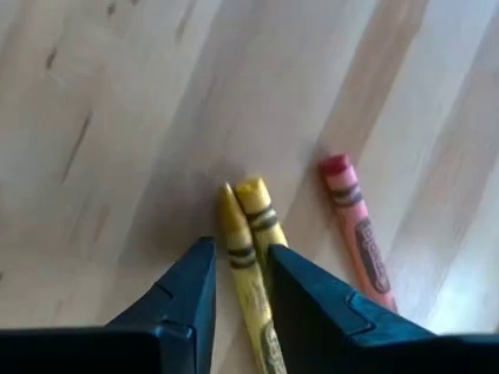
**Question:** To approach the yellow crayon located at 253,196 from the side away from the pink crayon located at 337,169, do I come in from the right or left, in the camera view? Format: JSON
**Answer:** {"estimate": "left"}

**Question:** Measuring sideways from the pink crayon located at 337,169, which edge of the frame, left or right, could a ruler reach in the shortest distance? Format: JSON
**Answer:** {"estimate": "right"}

